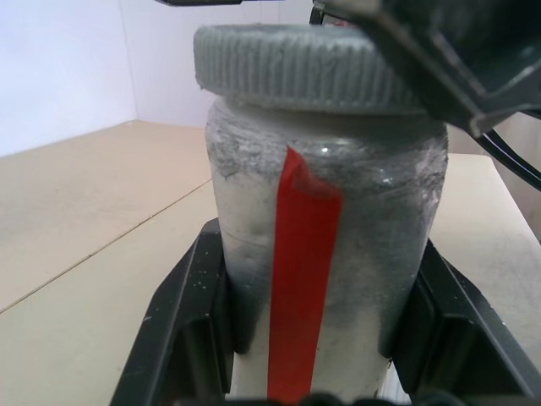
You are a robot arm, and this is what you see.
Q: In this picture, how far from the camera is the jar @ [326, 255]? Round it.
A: Approximately 6 centimetres
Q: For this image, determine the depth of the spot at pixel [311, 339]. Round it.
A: Approximately 6 centimetres
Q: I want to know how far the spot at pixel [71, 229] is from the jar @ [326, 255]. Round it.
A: Approximately 36 centimetres
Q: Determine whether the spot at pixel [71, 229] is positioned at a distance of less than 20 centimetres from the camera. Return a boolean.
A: False
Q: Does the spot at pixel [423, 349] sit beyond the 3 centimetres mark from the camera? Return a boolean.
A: True
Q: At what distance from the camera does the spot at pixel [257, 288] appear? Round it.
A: Approximately 6 centimetres
